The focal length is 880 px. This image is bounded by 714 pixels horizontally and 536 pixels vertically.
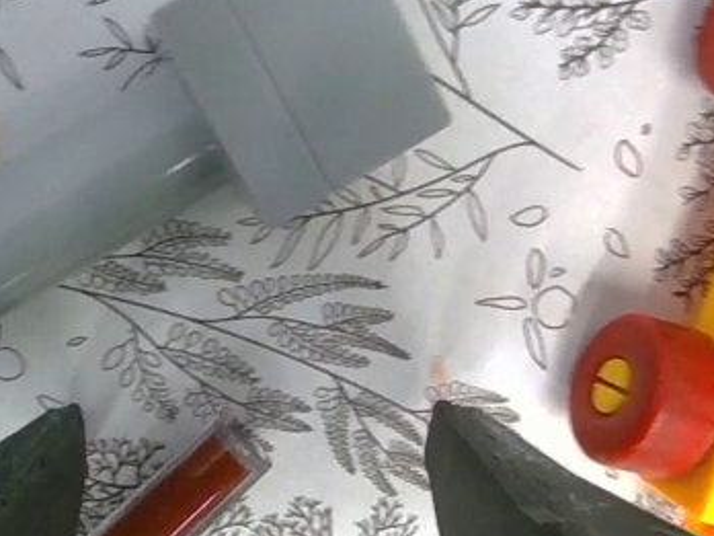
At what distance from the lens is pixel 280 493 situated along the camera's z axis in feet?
0.52

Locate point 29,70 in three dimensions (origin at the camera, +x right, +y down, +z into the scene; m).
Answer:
(-0.051, -0.031, 0.136)

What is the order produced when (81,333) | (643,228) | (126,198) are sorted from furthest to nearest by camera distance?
(643,228), (81,333), (126,198)

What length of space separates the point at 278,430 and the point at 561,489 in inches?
2.57

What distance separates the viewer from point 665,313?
0.558 ft

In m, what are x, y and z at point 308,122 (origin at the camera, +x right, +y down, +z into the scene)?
(-0.007, -0.019, 0.117)

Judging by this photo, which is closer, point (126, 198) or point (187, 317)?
point (126, 198)

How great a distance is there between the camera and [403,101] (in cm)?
11.9

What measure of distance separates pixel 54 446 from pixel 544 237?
3.65 inches

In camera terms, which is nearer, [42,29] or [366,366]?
[42,29]

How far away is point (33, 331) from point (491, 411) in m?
0.08

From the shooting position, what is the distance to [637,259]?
0.547ft

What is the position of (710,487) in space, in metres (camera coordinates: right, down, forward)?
(0.057, 0.036, 0.146)

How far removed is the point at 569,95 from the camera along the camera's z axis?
158 mm

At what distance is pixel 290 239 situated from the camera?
15.0 cm

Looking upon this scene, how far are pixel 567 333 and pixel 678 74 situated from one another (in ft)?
0.16

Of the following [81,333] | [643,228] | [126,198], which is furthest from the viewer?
[643,228]

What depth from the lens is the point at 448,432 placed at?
0.14 m

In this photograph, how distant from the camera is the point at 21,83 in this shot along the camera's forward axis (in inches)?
5.34

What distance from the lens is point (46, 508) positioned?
10.5 cm

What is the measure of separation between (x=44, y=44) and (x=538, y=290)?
0.310 feet

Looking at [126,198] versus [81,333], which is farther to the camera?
[81,333]

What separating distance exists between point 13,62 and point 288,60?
0.05 m
